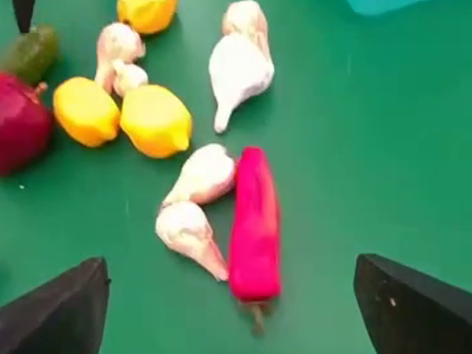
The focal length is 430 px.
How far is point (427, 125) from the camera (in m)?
0.351
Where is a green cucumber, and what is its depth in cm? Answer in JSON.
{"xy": [29, 59], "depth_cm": 41.0}
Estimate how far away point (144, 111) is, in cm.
34.6
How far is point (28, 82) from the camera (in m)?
0.416
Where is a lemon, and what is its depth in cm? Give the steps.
Position in the image: (147, 7)
Endpoints: (118, 2), (177, 2)
Apparent size = 177 − 118 = 59 px
Real size ≈ 5.9 cm
Depth = focal length × real size ÷ apparent size = 430 × 5.9 ÷ 59 = 43.0 cm
